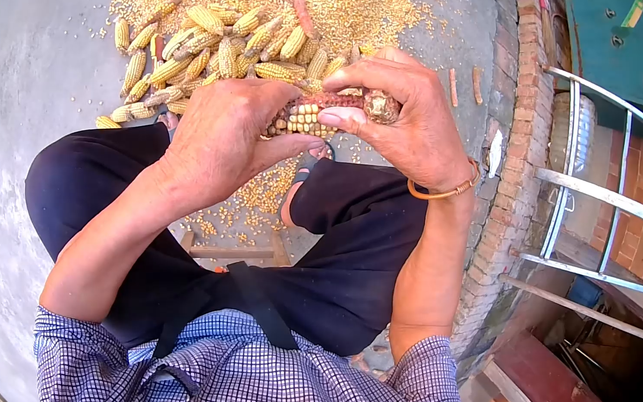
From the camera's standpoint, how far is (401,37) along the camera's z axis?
2.226ft

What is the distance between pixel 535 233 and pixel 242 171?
1449 mm

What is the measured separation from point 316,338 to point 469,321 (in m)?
1.10

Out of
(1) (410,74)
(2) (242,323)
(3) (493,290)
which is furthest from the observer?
(3) (493,290)

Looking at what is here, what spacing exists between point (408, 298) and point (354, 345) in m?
0.14

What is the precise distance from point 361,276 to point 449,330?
14.7 cm

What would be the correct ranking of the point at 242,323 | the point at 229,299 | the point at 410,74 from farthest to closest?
the point at 229,299 → the point at 242,323 → the point at 410,74

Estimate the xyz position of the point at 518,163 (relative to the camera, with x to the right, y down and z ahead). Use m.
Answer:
(0.823, -0.156, 0.871)

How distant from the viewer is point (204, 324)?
0.29 m

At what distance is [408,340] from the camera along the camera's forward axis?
299 millimetres

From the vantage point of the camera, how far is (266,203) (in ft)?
2.38

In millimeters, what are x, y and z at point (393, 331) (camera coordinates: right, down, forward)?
(103, 178, 325)

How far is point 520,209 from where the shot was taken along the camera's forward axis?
912 millimetres

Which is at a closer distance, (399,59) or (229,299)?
(399,59)

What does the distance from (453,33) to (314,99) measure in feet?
2.86

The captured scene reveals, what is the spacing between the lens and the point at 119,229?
0.514 feet

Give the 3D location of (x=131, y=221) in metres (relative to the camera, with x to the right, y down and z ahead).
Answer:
(-0.138, 0.015, 0.158)

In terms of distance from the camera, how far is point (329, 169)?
23.26 inches

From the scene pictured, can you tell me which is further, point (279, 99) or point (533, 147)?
point (533, 147)

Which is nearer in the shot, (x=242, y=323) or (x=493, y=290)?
(x=242, y=323)

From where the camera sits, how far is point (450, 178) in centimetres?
19.1

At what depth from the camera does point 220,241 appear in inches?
28.26

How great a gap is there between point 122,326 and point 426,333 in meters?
0.42
